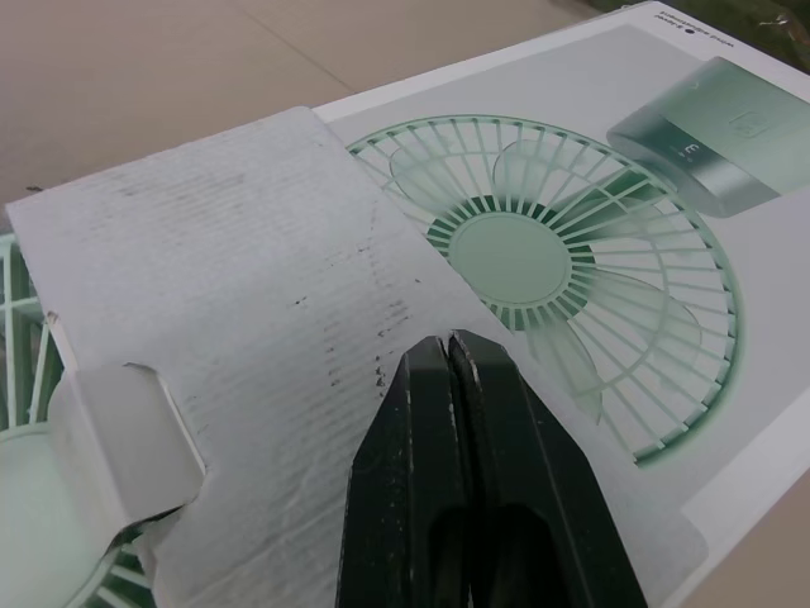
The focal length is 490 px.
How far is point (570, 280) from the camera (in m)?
0.122
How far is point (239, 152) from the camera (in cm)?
13.5
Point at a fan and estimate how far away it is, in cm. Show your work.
Location: (580, 250)
Opposite edges: (461, 115), (718, 400)
Size in pixels = sqrt((718 - 461)^2 + (400 - 115)^2) = 384 px
Actual size ≈ 10.4 cm
Distance from the camera = focal length * actual size / size in pixels = 490 * 10.4 / 384 = 13.3 cm
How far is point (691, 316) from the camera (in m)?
0.115
